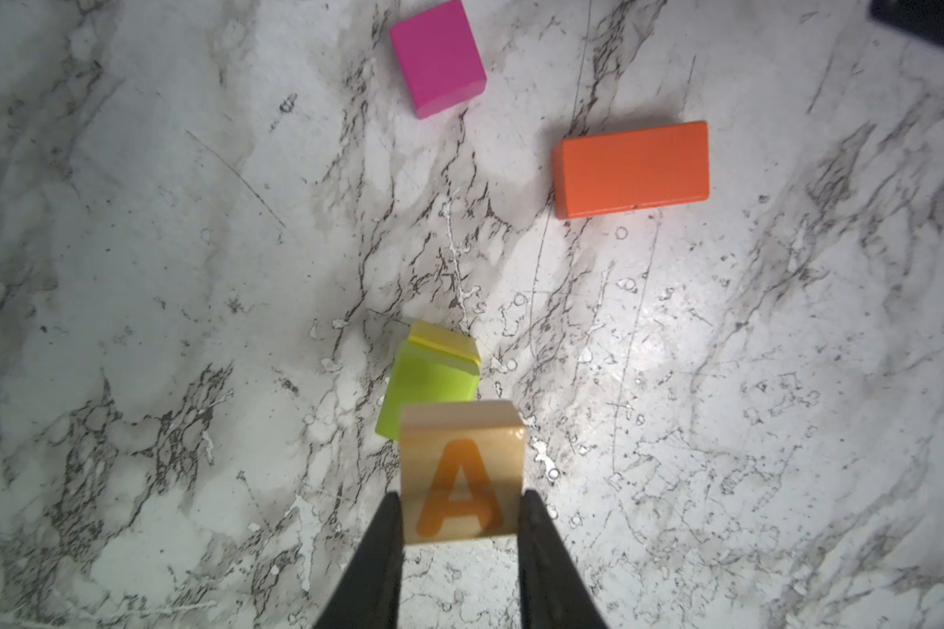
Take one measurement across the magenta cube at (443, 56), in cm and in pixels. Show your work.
True size ≈ 3.0 cm
Opposite edges: (402, 70), (475, 46)
Size in pixels = √((475 - 402)² + (70 - 46)²) = 77 px
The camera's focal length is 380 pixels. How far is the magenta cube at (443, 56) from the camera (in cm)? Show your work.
Distance = focal length × true size / size in pixels = 380 × 3.0 / 77 = 14.8 cm
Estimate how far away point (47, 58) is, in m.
0.156
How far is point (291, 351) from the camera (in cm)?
17.5
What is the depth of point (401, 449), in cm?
8.8
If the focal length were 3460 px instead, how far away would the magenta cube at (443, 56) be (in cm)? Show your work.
Distance = focal length × true size / size in pixels = 3460 × 3.0 / 77 = 134.8 cm
